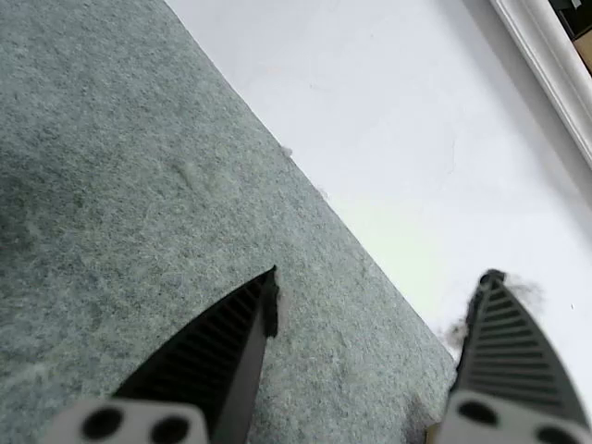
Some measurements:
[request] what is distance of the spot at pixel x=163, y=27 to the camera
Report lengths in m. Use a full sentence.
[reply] The distance from the camera to the spot at pixel x=163, y=27 is 0.388 m.
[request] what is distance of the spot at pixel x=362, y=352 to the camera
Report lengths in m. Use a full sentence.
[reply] The distance from the camera to the spot at pixel x=362, y=352 is 0.372 m.
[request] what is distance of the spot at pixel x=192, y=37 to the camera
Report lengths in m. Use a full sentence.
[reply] The distance from the camera to the spot at pixel x=192, y=37 is 0.425 m.
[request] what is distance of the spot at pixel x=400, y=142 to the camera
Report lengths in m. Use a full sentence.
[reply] The distance from the camera to the spot at pixel x=400, y=142 is 0.428 m.
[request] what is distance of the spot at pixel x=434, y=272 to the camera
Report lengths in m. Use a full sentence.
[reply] The distance from the camera to the spot at pixel x=434, y=272 is 0.489 m.
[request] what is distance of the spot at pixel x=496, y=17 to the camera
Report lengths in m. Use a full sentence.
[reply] The distance from the camera to the spot at pixel x=496, y=17 is 0.359 m.
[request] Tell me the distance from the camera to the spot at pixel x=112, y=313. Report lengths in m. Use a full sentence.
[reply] The estimated depth of the spot at pixel x=112, y=313 from the camera is 0.208 m.
